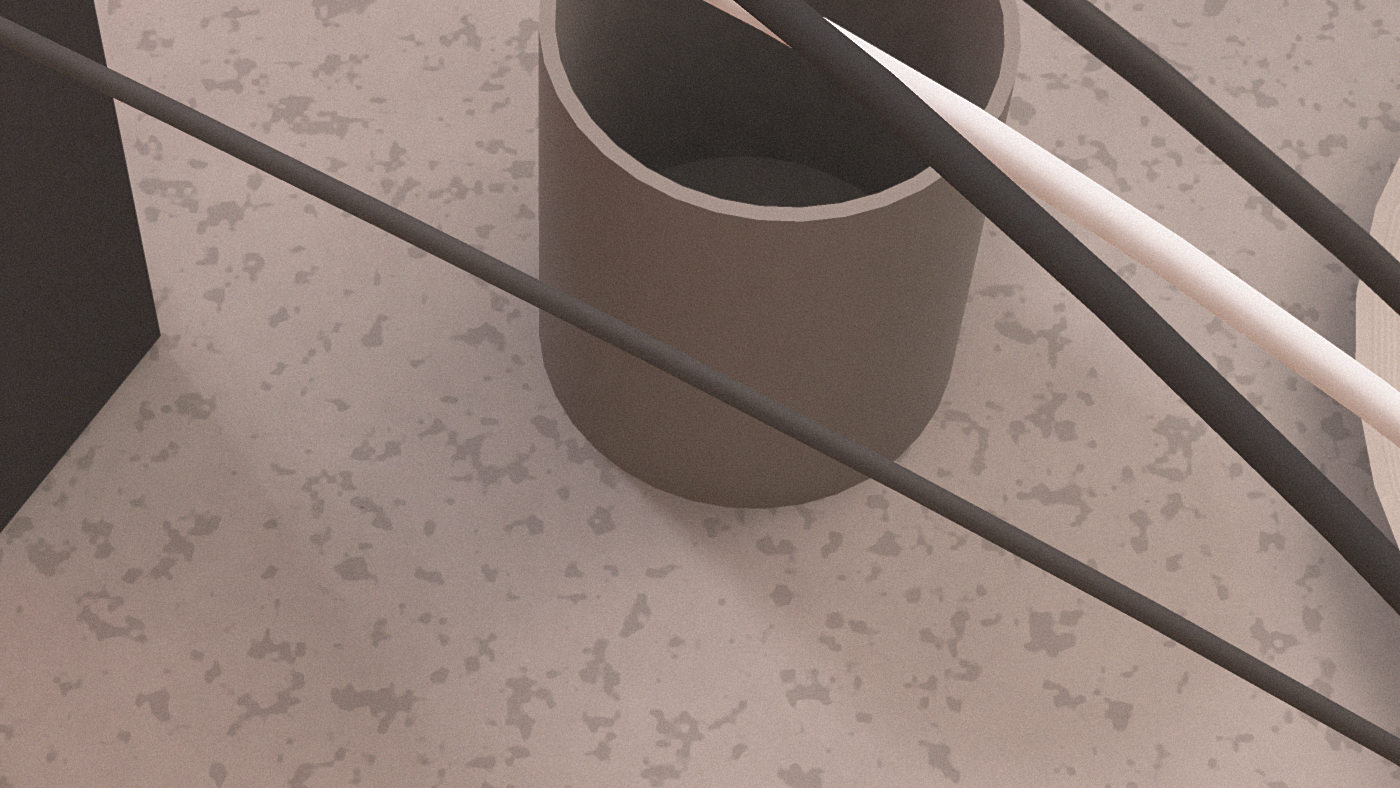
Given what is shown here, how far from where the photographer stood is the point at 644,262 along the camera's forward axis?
57.1 cm

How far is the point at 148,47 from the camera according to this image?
0.69 meters

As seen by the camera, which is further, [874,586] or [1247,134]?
[874,586]

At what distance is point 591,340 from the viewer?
61.0 centimetres

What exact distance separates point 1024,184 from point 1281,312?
0.04 meters

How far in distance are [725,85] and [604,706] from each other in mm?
137

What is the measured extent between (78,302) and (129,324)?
0.03 meters

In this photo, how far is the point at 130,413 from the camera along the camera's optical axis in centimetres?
64.3

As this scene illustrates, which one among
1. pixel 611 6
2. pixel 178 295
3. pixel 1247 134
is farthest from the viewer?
pixel 178 295

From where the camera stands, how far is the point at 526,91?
690 millimetres

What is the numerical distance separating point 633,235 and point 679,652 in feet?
0.32

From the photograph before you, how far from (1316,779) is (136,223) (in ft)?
0.85

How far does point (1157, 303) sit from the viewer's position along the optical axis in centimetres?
66.8

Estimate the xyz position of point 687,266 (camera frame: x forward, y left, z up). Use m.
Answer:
(0.565, 0.002, 0.023)

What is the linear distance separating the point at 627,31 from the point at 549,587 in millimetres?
114

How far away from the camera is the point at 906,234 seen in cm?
56.2

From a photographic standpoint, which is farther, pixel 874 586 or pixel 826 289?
pixel 874 586

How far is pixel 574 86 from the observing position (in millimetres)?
615

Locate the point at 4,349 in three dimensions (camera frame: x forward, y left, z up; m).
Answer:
(0.587, 0.133, 0.008)

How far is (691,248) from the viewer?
55.9 cm

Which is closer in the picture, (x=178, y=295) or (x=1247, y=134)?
(x=1247, y=134)

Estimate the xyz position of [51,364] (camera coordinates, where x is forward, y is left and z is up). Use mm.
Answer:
(609, 128, 6)

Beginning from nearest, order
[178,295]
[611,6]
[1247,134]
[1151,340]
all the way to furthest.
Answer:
[1151,340] → [1247,134] → [611,6] → [178,295]
